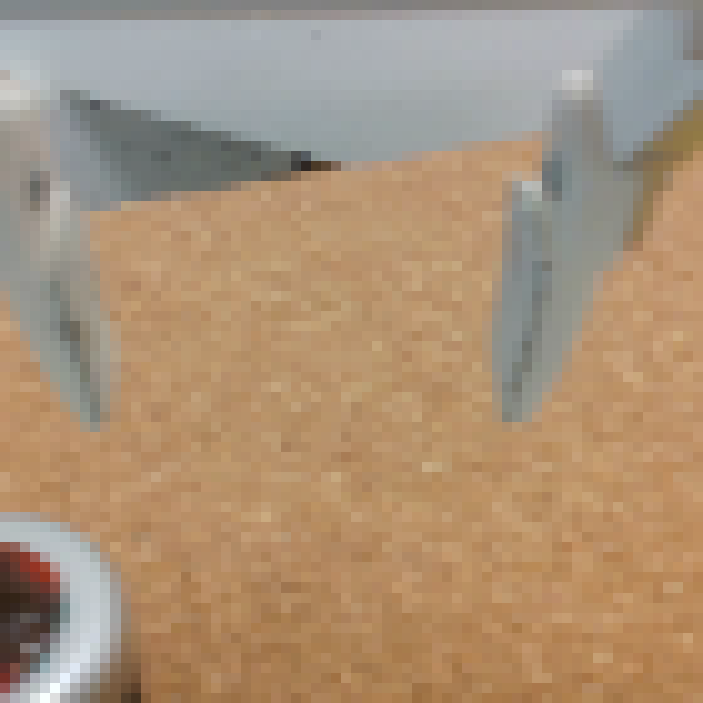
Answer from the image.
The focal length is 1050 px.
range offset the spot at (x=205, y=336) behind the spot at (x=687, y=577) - 6.9 cm
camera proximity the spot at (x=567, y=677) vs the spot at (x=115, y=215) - The spot at (x=567, y=677)
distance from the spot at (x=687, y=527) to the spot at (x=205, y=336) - 16.8 cm
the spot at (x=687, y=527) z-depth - 30.9 cm
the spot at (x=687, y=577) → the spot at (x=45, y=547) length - 17.3 cm
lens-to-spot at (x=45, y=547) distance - 25.4 cm
